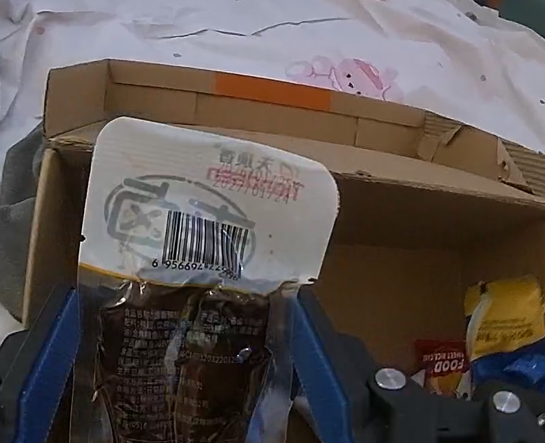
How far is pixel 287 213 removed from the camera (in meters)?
0.121

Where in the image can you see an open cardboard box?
(384, 154)

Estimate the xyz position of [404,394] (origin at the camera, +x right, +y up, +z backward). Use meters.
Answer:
(0.027, -0.034, -0.076)

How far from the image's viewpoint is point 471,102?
58.1cm

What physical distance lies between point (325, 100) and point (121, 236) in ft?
0.877

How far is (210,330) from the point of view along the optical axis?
11.1 centimetres

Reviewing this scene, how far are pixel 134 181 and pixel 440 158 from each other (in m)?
0.302

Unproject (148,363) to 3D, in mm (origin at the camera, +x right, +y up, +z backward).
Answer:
(-32, -39, -106)

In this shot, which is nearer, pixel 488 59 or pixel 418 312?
pixel 418 312

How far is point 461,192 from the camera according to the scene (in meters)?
0.185

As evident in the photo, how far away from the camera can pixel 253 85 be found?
320 mm

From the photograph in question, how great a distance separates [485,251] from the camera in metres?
0.281

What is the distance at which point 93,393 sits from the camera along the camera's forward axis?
10.9 cm

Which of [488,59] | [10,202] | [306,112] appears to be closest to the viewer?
[10,202]

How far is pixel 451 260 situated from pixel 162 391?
0.840 ft

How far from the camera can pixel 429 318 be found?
0.923 feet

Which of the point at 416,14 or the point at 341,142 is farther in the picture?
the point at 416,14

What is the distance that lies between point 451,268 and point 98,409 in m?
0.266
